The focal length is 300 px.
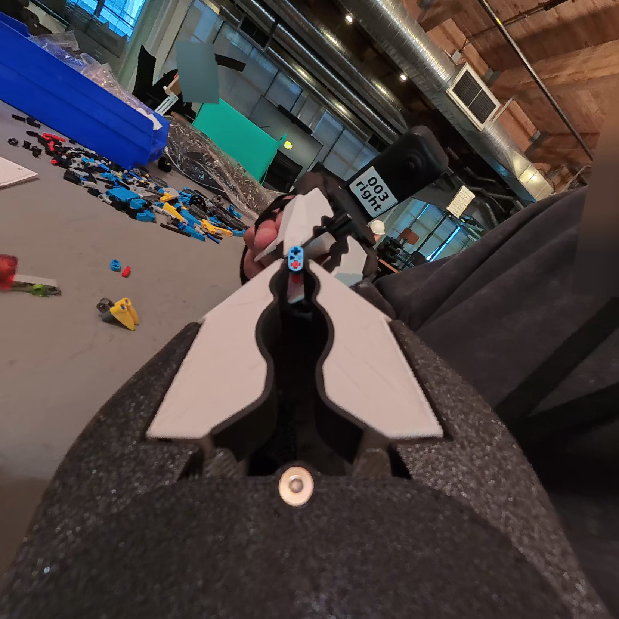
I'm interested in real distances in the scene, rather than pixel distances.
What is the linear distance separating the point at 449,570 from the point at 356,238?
0.22 metres

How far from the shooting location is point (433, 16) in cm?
310.1

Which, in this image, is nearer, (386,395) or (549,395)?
(386,395)

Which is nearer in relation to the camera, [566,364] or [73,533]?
[73,533]

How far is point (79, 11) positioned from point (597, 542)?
713.4 centimetres

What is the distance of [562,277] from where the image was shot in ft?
0.91

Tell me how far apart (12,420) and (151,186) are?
0.47 m

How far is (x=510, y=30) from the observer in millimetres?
3135

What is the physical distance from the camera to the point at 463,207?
4.46 m

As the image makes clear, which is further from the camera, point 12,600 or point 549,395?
point 549,395

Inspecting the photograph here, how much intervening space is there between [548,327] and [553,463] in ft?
0.35

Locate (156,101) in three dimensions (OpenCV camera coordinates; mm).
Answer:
(-1425, -1945, 2611)

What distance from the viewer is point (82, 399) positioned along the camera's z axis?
16.6 cm

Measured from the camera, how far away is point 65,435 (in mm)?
148

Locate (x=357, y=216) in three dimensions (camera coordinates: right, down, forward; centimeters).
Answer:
(4.2, -8.5, 26.3)

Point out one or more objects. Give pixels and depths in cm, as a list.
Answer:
- small blue brick [295,257]: 13.5 cm
- ribbed blue bin [39,80]: 42.2 cm

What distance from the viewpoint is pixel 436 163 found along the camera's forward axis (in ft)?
0.75

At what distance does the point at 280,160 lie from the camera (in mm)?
3318
